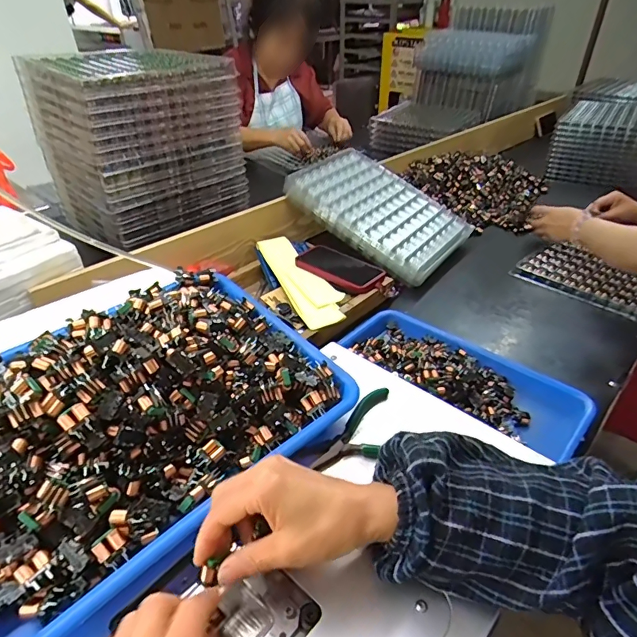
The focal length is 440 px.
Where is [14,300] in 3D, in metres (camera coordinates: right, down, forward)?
(-0.443, -0.026, 0.645)

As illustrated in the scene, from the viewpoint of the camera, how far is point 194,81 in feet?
2.78

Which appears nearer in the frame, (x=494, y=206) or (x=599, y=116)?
(x=494, y=206)

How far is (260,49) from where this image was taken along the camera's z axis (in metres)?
1.45

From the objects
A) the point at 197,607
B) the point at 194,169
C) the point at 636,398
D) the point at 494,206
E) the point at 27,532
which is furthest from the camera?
the point at 494,206

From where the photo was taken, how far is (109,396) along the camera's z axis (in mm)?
325

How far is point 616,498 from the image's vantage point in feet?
0.84

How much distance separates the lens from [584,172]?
1266mm

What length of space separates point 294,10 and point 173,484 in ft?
4.67

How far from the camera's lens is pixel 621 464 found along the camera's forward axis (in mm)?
1322

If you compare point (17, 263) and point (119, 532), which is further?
point (17, 263)

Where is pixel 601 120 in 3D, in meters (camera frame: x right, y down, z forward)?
(0.806, -0.565, 1.261)

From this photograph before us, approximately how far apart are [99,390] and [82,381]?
1.3cm

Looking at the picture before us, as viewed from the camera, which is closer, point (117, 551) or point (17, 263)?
point (117, 551)

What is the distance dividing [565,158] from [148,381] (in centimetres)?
136.0

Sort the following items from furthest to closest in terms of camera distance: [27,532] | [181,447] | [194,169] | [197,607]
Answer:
[194,169]
[181,447]
[27,532]
[197,607]

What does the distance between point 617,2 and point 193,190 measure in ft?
5.29

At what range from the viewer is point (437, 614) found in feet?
0.91

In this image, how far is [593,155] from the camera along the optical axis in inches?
48.29

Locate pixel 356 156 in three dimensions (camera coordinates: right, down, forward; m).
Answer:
(0.088, -0.371, 1.015)

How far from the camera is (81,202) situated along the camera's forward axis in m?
0.91

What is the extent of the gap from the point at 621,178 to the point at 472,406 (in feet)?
3.71

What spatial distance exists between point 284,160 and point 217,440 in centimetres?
127.0
